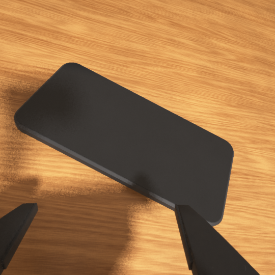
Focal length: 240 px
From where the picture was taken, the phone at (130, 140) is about seventeen centimetres away.
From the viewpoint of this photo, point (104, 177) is sixteen centimetres away.
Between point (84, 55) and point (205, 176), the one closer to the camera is point (205, 176).
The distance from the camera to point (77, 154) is sixteen centimetres.
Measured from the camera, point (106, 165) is sixteen centimetres away.
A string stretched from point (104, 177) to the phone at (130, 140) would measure three centimetres.
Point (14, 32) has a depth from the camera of twenty-one centimetres.
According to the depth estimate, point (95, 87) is nineteen centimetres from the camera.
